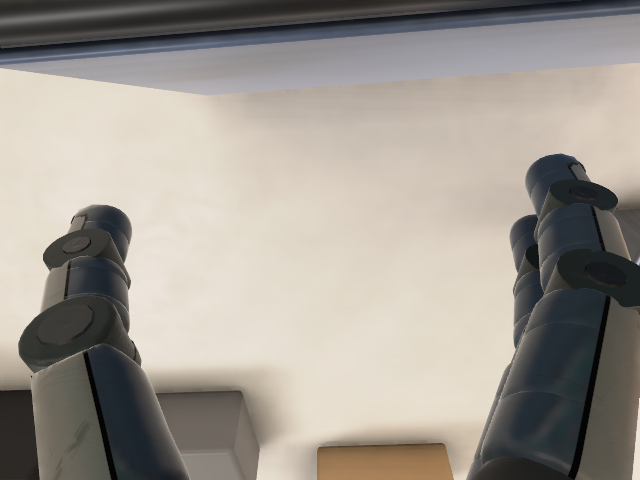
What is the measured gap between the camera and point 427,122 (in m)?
0.265

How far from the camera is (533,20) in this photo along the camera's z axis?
7.4cm

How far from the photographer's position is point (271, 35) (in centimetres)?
7.6

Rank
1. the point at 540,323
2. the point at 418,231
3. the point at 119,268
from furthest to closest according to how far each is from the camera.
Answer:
the point at 418,231, the point at 119,268, the point at 540,323

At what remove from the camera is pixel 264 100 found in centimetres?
25.5

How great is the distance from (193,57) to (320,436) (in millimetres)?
525

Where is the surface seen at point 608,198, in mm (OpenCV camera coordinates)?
(63, -9, 88)

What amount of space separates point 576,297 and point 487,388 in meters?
0.447

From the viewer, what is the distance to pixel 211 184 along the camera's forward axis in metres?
0.293

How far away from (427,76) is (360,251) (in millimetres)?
162

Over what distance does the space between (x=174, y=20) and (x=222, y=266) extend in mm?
285

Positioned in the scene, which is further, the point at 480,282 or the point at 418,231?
the point at 480,282

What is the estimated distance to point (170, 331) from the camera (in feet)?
1.288

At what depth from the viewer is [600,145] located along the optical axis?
27.5 cm

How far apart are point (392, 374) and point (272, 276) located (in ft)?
0.619

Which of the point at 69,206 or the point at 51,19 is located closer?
the point at 51,19

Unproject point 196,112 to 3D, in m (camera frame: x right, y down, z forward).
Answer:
(-0.080, -0.082, 0.260)

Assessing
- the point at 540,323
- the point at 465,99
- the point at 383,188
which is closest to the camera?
the point at 540,323

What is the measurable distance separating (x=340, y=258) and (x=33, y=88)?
24.0cm

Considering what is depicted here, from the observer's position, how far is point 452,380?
17.52 inches

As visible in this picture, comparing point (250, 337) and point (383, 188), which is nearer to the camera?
point (383, 188)

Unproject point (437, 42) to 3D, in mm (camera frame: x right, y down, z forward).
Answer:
(27, -45, 91)

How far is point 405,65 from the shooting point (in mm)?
137
